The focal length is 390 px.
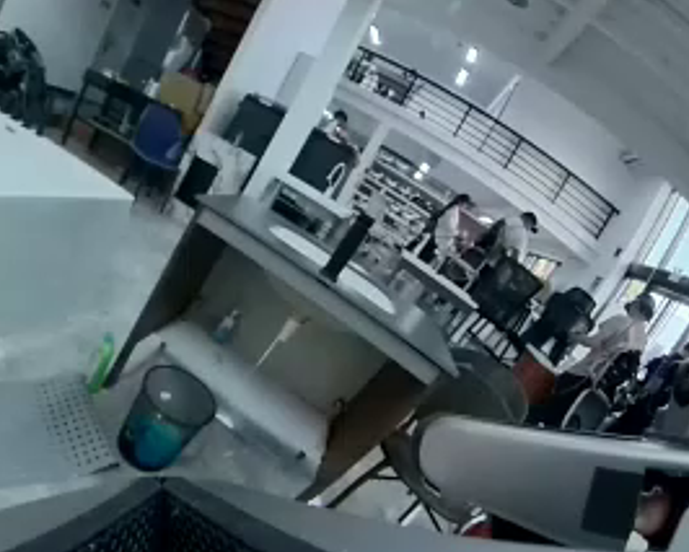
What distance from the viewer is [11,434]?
74.1cm

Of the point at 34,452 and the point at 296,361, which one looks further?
the point at 296,361

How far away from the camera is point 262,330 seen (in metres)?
1.518

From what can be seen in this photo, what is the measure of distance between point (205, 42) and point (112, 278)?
394.4cm

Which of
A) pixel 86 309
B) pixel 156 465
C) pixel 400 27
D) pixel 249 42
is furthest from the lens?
pixel 400 27

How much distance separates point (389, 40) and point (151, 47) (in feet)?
12.800

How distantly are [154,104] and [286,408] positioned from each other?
111.40 inches

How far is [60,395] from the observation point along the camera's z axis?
37.67 inches

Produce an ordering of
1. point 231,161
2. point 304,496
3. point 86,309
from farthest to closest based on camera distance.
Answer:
1. point 231,161
2. point 86,309
3. point 304,496

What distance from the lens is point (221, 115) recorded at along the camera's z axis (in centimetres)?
366.5

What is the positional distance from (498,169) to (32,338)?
301.80 inches

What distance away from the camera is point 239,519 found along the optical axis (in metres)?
0.085

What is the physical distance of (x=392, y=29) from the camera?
234.33 inches

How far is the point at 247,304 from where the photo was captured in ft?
4.935

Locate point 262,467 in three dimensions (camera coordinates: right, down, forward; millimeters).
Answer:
(-258, 717, 1384)

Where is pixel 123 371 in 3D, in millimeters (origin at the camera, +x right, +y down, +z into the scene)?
(-790, 369, 1270)

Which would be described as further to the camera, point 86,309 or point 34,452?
point 86,309

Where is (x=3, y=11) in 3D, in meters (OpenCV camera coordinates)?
(-3.347, -3.119, 2.727)

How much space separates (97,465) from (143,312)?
1.584 feet

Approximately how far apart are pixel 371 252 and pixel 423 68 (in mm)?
3433

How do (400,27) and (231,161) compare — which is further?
(400,27)

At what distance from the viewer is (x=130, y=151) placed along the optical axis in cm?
312.4

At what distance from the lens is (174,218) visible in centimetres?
315.4
